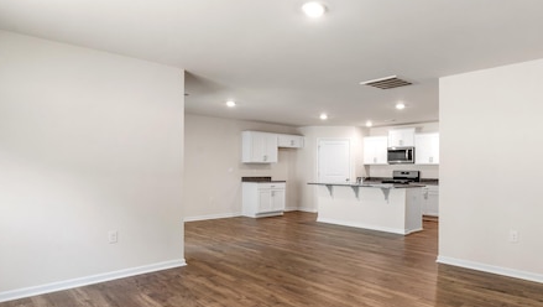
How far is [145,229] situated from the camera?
4.09 m

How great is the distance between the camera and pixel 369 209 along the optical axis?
6682mm

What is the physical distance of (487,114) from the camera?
3883 mm

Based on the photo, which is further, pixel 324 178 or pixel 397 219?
pixel 324 178

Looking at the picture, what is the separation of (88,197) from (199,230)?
316 cm

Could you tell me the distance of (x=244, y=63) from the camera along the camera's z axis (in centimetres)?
406

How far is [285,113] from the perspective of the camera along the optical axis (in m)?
7.56

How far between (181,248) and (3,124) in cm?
215

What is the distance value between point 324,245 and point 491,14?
12.5 ft

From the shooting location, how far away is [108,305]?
3.13 meters

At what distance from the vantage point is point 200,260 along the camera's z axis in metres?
4.56

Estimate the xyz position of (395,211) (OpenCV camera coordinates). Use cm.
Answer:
(236, 109, 624)

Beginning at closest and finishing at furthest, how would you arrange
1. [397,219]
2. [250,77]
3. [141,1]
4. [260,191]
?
1. [141,1]
2. [250,77]
3. [397,219]
4. [260,191]

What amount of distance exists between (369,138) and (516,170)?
599 centimetres

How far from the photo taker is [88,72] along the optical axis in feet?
12.5

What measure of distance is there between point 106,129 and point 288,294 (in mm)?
2577

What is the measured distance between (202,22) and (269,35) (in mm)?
580

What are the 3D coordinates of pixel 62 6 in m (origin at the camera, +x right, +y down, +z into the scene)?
(-1.56, -1.10, 2.85)

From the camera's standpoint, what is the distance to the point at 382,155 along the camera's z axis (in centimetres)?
927

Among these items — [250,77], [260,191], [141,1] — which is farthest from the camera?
[260,191]

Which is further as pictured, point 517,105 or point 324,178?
point 324,178

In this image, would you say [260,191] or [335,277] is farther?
[260,191]

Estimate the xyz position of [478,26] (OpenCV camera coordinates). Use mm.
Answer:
(1736, -1059, 2779)
